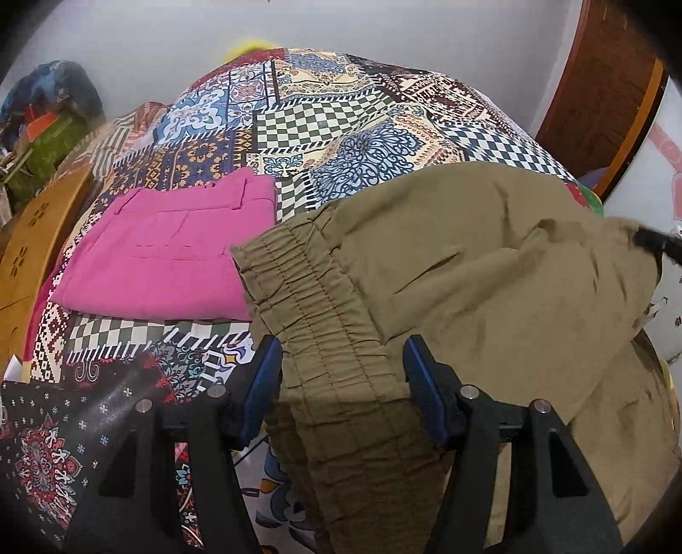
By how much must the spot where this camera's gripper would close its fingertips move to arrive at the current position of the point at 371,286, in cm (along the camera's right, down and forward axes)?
(1.5, -2.9, 0.1)

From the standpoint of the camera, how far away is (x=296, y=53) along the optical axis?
40.6 cm

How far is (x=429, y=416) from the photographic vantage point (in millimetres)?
75

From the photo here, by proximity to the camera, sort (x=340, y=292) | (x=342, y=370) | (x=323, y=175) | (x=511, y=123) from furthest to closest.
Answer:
(x=511, y=123), (x=323, y=175), (x=340, y=292), (x=342, y=370)

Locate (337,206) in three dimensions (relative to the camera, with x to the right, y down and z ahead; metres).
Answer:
(-0.003, -0.042, 0.159)

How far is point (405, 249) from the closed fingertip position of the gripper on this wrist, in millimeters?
64

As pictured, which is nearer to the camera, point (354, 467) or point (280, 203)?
point (354, 467)

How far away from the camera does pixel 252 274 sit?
0.427 ft

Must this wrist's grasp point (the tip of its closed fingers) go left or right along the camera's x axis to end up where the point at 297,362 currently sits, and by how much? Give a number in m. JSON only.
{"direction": "left", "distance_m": 0.019}

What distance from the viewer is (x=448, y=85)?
36.9 centimetres

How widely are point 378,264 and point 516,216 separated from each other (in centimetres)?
12.7

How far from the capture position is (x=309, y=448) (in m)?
0.09

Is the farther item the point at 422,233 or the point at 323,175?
the point at 323,175

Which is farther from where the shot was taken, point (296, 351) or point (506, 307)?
point (506, 307)

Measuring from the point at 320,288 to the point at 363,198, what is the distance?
0.230 feet

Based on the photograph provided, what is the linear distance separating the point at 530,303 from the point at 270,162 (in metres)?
0.31

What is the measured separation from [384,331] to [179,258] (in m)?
0.16

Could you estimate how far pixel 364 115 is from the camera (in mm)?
312

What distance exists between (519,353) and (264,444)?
14.4 cm

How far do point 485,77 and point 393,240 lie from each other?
6.102 ft

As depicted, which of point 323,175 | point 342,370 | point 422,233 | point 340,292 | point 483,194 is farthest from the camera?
point 323,175

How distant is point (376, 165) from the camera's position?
19.4 cm

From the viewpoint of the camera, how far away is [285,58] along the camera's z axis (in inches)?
15.24

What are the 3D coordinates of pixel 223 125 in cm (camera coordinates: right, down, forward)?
(-17.6, -22.1, 31.3)

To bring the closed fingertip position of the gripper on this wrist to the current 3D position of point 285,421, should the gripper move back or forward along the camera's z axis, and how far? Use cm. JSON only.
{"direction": "back", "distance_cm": 3.7}

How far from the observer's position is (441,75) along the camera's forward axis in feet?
1.25

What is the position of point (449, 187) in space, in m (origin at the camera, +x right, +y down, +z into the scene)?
(0.081, -0.065, 0.178)
